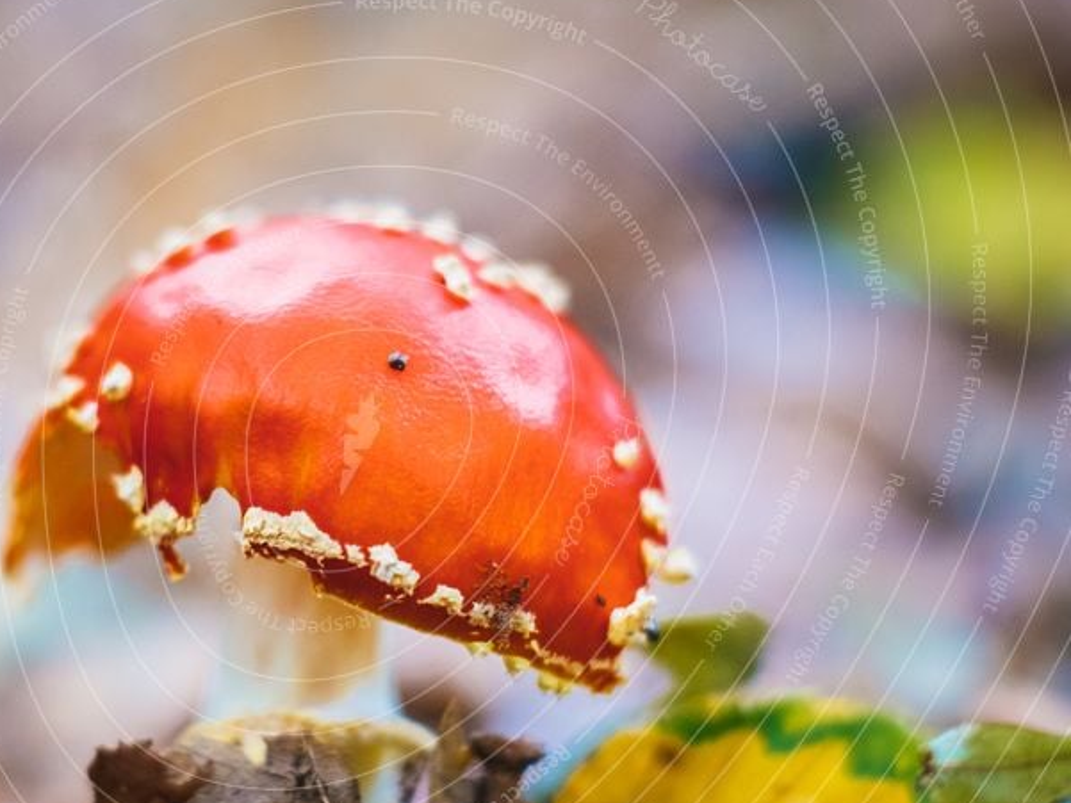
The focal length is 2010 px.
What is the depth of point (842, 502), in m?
0.25
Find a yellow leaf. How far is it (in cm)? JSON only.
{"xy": [729, 798], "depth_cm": 24.5}
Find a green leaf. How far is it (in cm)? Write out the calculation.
Pixel: (710, 652)
Opposite edges: (662, 666), (767, 636)
Apparent size = sqrt((767 - 662)**2 + (666 - 636)**2) = 109 px
Actual size ~ 1.3 cm
Depth = focal length * actual size / apparent size = 2010 * 1.3 / 109 = 24.0 cm
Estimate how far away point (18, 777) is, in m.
0.24
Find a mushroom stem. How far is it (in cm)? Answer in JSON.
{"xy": [310, 684], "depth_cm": 24.2}
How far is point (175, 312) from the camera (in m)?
0.23
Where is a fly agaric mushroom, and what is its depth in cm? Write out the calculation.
Pixel: (364, 438)
Opposite edges: (75, 353), (685, 561)
Apparent size = sqrt((685 - 75)**2 + (561 - 353)**2) = 644 px
Actual size ~ 7.3 cm
Depth = focal length * actual size / apparent size = 2010 * 7.3 / 644 = 22.8 cm
